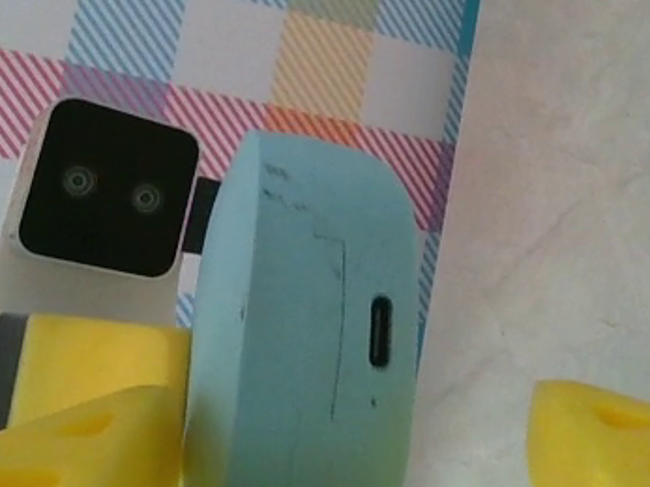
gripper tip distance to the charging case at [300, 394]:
13 mm.
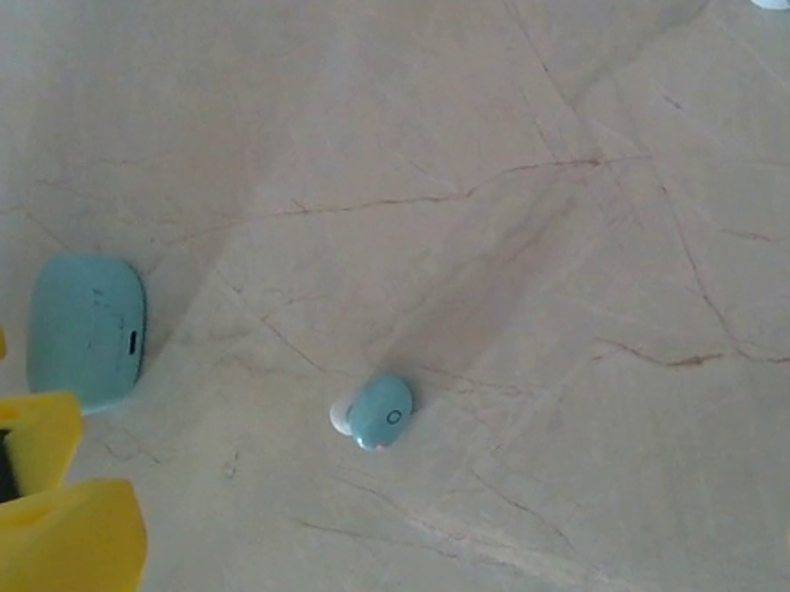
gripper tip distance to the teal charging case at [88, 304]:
208 mm.
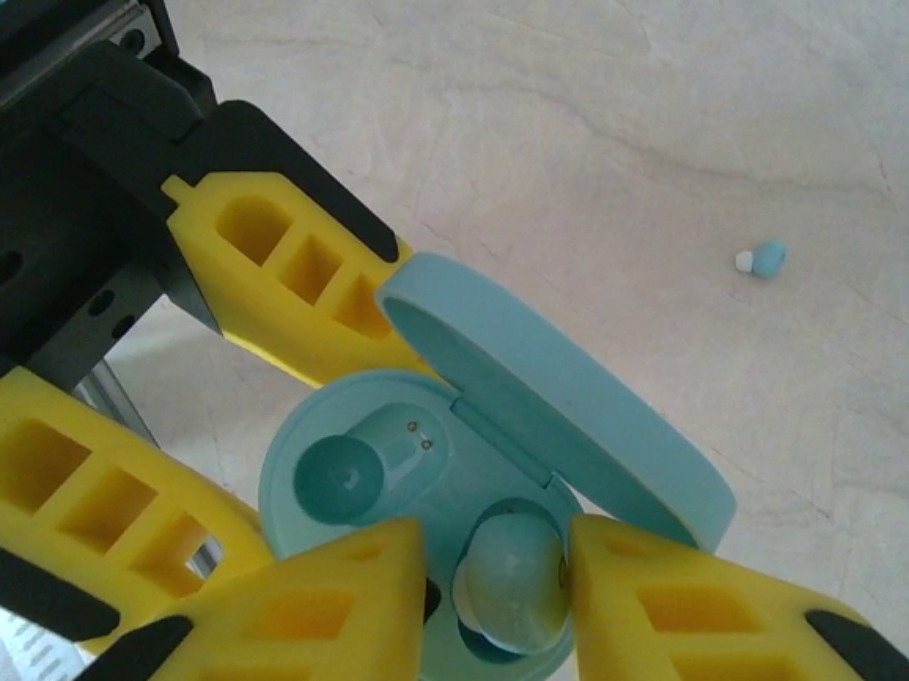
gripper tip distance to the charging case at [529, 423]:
21 mm.
